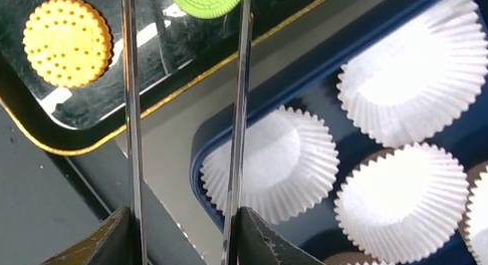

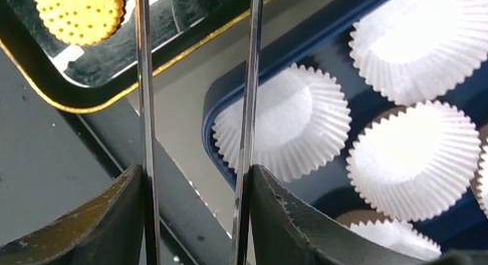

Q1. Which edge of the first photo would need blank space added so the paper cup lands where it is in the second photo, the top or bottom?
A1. Bottom.

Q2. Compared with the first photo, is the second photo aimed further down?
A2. Yes.

